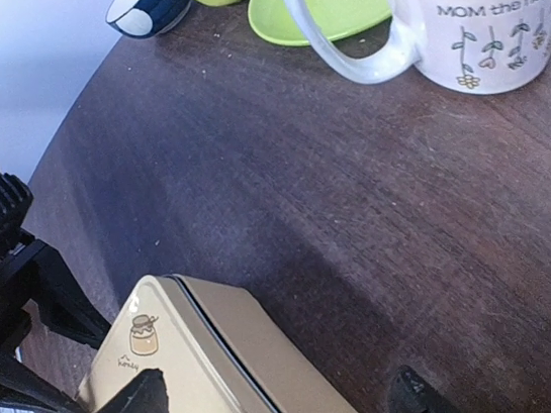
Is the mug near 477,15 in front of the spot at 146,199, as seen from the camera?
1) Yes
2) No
1
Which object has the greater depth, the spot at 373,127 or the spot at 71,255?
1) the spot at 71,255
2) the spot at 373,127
1
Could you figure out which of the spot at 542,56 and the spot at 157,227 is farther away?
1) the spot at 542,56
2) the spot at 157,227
2
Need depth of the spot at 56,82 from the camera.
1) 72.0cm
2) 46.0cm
2
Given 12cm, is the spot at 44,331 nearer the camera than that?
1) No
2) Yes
1
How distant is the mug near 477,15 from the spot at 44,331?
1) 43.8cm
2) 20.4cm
1
